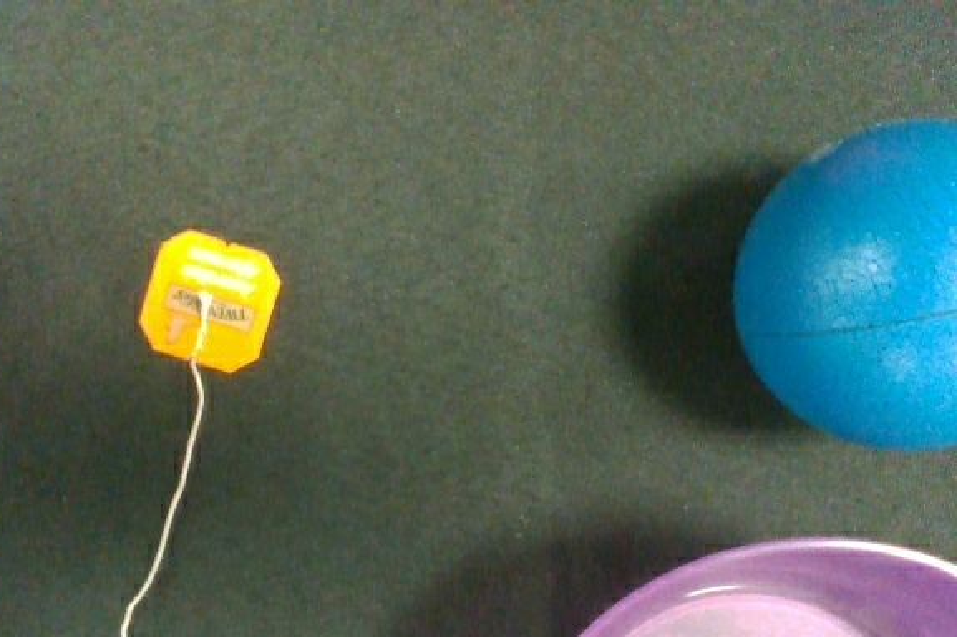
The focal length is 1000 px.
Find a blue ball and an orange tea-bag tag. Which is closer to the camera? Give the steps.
Blue ball: pixel (856, 287), depth ~ 17.7 cm
Orange tea-bag tag: pixel (209, 301), depth ~ 22.4 cm
Compare the depths: 17.7 < 22.4
Answer: blue ball
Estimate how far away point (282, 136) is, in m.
0.23
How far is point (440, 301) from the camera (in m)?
0.23
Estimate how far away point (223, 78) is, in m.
0.23
